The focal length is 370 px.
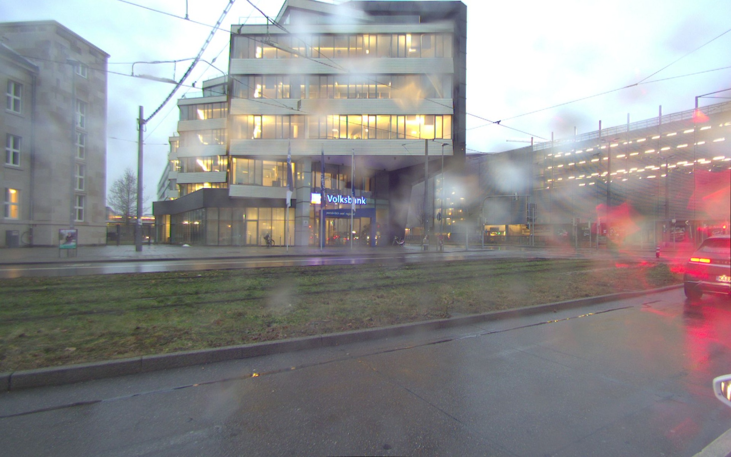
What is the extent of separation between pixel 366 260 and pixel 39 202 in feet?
82.4

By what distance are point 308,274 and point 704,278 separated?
10194 millimetres

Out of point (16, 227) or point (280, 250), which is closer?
point (280, 250)

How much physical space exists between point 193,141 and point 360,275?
169 ft

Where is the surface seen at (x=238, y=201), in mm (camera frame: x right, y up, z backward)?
(-13004, 2846, -37589)

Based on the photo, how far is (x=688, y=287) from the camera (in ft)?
28.7

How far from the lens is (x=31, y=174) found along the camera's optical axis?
87.1 ft

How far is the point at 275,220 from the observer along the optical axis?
125 feet

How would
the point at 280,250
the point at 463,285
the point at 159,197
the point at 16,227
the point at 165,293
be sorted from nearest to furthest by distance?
the point at 165,293 < the point at 463,285 < the point at 280,250 < the point at 16,227 < the point at 159,197

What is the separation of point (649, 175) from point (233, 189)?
7556 centimetres

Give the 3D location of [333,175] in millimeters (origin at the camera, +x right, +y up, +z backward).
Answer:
(-4129, 6340, -44353)

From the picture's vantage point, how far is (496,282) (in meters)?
10.0

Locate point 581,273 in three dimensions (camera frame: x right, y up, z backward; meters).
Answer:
(7.23, -1.37, -12.73)

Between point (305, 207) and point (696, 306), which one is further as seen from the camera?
point (305, 207)

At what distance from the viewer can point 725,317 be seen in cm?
827

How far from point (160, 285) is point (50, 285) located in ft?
8.29

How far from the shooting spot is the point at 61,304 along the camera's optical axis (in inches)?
261

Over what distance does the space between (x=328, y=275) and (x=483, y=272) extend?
5.38 meters

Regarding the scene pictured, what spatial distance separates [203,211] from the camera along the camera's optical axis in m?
37.8

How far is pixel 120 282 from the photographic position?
9787 millimetres

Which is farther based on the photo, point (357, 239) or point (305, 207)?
point (357, 239)

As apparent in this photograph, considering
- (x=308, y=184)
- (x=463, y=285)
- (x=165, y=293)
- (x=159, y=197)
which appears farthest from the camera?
(x=159, y=197)

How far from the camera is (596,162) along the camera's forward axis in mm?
79565
